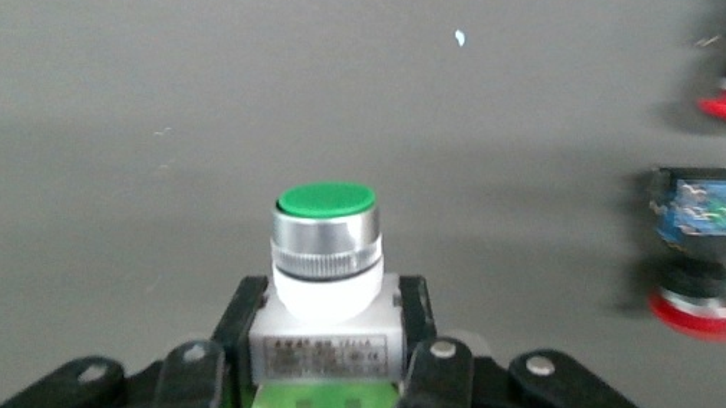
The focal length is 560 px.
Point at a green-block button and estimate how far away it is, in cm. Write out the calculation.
Location: (328, 198)
Endpoints: (278, 200), (374, 200)
Size in the image = 374 − 278 = 96 px
Real size ≈ 2.5 cm
Distance from the camera = focal length × real size / size in the image = 560 × 2.5 / 96 = 14.6 cm
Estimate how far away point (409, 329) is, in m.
0.130
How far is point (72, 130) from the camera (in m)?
0.292
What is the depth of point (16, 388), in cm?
32.8
